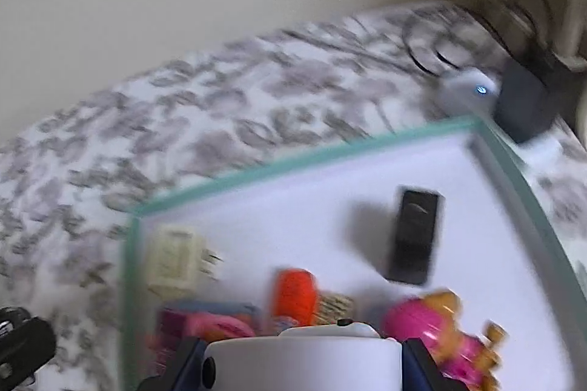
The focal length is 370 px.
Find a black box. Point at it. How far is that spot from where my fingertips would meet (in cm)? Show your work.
Where the fingertips would meet: at (302, 346), depth ~ 12.9 cm
Black box: at (414, 234), depth ~ 19.9 cm
Forward = object depth - fingertip depth = 19.9 - 12.9 = 7.0 cm
Right of the fingertips ~ 6.2 cm
Down from the fingertips ~ -4.2 cm
Distance = sqrt(forward**2 + right**2 + down**2) = sqrt(7.0**2 + 6.2**2 + (-4.2)**2) = 10.3 cm
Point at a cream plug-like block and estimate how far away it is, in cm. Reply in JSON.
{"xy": [174, 266], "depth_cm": 24.9}
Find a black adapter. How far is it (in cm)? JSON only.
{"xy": [527, 101], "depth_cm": 21.1}
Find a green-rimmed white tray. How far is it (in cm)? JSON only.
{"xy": [543, 241], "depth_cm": 21.7}
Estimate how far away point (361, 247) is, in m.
0.258
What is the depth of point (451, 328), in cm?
17.4
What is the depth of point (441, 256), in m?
0.243
